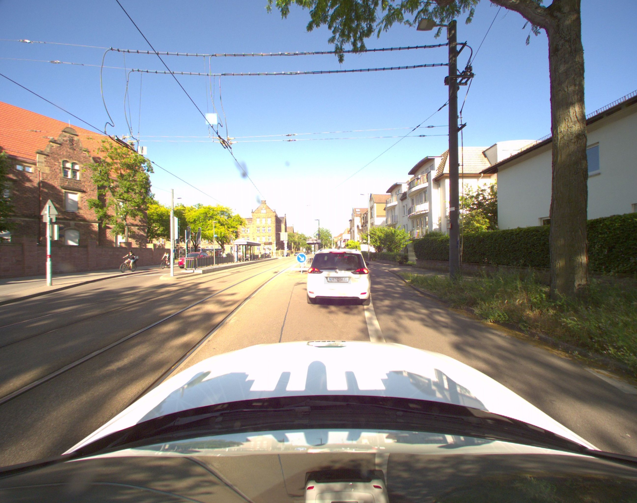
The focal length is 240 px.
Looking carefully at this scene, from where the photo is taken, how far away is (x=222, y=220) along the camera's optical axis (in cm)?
5447

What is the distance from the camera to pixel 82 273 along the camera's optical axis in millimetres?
18534

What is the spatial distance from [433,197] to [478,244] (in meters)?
14.4

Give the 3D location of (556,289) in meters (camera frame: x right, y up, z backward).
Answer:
(4.56, -0.75, -4.65)

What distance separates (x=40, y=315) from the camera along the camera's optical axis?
6.34 meters

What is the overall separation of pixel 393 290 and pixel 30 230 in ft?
137

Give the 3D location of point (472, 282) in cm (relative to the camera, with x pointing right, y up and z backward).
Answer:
(451, -97, -718)

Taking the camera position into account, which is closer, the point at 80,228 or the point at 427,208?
the point at 427,208

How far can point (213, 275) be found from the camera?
17.0 metres

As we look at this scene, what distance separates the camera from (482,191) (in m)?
19.0

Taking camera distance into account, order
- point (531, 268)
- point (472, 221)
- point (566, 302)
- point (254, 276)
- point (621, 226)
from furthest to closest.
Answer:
point (472, 221) → point (254, 276) → point (621, 226) → point (531, 268) → point (566, 302)

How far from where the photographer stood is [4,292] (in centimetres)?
947

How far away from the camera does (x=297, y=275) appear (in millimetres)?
14644

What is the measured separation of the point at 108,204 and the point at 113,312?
3395 cm

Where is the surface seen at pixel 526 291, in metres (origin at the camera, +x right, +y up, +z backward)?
(4.35, -0.88, -5.11)

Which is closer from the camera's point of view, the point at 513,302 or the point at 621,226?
the point at 513,302

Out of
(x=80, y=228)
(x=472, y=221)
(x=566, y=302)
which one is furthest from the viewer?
(x=80, y=228)

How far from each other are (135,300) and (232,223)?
171 feet

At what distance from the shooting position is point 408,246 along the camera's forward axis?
3305 centimetres

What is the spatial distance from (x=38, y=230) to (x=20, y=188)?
4.81m

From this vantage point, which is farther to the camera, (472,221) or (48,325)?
(472,221)

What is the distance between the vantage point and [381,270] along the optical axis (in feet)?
61.6

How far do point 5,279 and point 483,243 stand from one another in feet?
85.4
